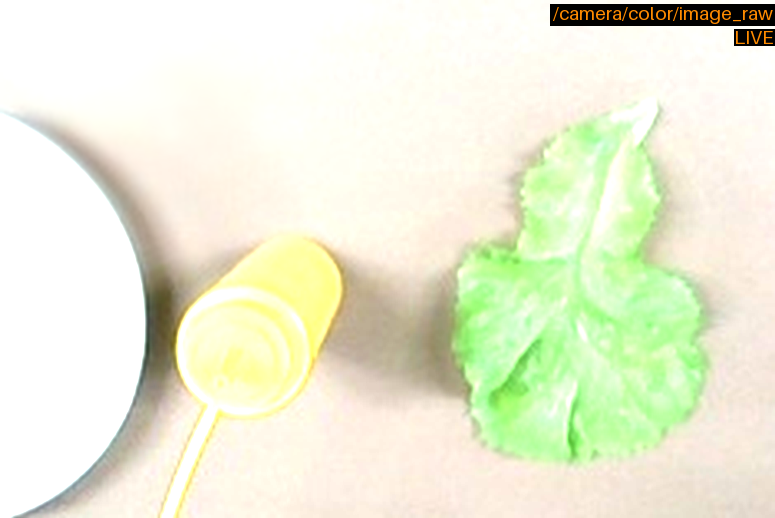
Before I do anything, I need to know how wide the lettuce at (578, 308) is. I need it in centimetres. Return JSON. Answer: {"value_cm": 10}
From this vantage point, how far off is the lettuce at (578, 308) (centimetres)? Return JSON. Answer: {"value_cm": 58}
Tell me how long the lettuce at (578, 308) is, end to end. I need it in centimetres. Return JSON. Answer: {"value_cm": 14}
